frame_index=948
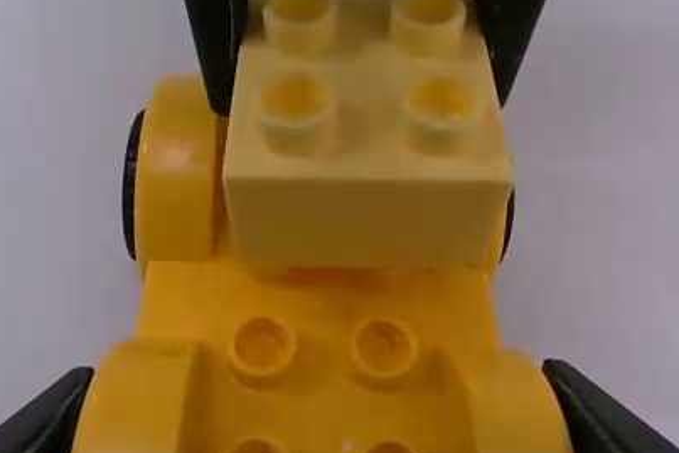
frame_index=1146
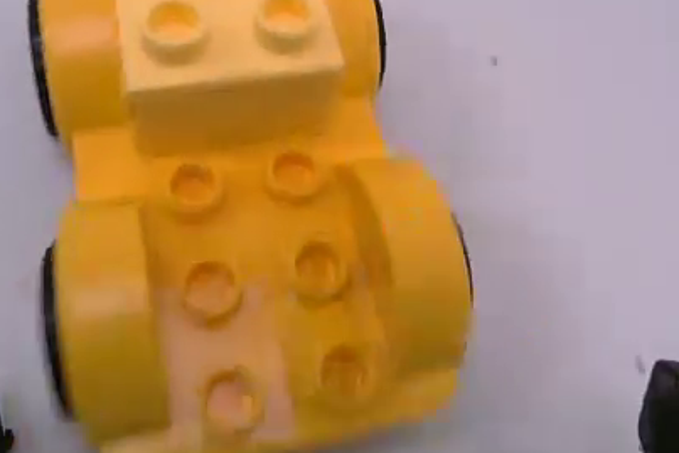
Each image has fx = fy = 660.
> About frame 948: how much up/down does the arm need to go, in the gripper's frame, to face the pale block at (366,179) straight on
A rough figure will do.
4 cm up
